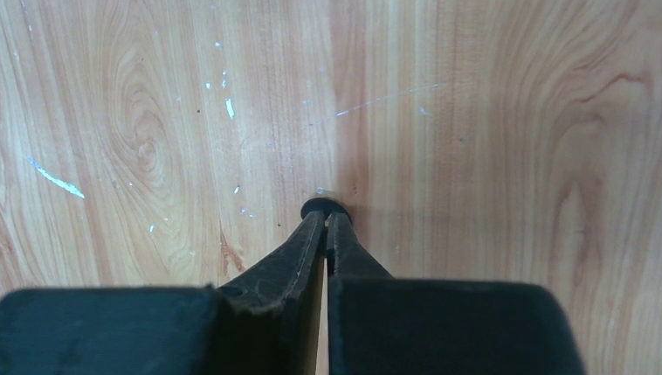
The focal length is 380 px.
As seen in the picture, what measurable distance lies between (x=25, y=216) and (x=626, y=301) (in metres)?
0.303

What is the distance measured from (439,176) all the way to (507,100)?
0.040 meters

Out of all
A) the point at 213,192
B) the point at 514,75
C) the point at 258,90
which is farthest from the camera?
the point at 213,192

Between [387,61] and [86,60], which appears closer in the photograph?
[387,61]

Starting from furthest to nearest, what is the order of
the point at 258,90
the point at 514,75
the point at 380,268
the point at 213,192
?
1. the point at 213,192
2. the point at 258,90
3. the point at 514,75
4. the point at 380,268

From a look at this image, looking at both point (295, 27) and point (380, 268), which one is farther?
point (295, 27)

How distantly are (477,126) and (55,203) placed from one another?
21.4 centimetres

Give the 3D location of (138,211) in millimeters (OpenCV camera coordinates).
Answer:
(-98, 12, 193)

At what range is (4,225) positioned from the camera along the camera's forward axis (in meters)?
0.212

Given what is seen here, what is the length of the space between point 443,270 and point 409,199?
0.038 metres

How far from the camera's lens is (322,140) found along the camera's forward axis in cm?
16.3

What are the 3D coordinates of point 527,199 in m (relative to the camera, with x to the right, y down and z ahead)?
(0.083, 0.005, 0.155)

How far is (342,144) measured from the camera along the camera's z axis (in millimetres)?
162

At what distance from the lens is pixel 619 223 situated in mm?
151

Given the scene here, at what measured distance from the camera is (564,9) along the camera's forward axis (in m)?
0.130

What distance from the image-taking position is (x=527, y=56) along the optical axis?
0.138 meters

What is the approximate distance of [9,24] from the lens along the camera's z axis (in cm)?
17.2

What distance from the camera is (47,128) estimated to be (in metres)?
0.186

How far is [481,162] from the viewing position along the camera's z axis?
0.153 metres

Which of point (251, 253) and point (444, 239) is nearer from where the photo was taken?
point (444, 239)

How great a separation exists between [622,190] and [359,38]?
0.399 ft

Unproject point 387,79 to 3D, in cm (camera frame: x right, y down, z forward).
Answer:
(2.3, -4.3, 15.0)

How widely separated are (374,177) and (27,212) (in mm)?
191
